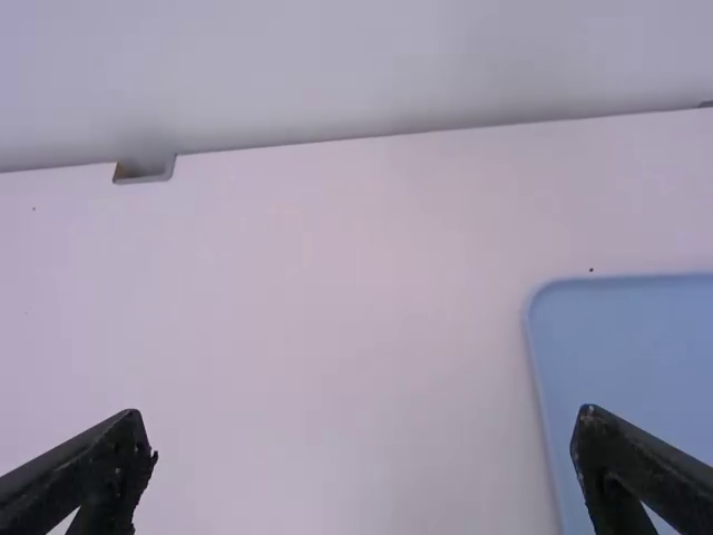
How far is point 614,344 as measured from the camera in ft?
1.052

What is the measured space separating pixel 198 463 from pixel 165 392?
0.205ft

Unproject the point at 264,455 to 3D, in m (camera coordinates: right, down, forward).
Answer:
(-0.067, 0.131, 0.312)

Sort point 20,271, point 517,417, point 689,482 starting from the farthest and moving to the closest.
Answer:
1. point 20,271
2. point 517,417
3. point 689,482

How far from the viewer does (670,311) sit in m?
0.328

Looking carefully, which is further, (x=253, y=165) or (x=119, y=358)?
(x=253, y=165)

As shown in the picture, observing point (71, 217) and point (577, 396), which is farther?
point (71, 217)

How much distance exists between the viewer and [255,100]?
1.396 ft

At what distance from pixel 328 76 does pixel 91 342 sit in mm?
314

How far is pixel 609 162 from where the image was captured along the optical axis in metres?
0.398

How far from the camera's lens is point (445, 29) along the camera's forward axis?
367 millimetres

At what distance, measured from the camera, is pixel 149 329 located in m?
0.367

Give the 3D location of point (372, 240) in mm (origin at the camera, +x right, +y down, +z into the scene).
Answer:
(13, -29, 385)

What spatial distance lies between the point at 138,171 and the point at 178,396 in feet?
0.843

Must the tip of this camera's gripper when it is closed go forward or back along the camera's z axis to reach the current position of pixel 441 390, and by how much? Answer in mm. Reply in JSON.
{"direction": "forward", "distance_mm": 226}

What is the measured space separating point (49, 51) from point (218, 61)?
14.4cm

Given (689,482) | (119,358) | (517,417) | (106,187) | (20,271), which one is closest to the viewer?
(689,482)

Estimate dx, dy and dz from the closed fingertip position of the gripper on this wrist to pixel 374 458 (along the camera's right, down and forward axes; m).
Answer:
(0.011, 0.095, 0.209)

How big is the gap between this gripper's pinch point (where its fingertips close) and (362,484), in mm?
231

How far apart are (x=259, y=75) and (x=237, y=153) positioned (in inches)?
3.26

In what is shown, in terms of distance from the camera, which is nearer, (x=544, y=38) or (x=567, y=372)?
(x=567, y=372)

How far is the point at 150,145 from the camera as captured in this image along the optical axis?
0.471 metres

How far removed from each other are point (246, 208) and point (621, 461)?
1.256 ft

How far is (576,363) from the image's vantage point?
12.49 inches

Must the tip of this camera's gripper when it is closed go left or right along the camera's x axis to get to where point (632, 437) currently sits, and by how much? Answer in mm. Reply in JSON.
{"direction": "right", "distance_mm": 47}

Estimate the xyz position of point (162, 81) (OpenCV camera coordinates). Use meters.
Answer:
(-0.182, -0.178, 0.404)

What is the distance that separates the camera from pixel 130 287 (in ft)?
1.274
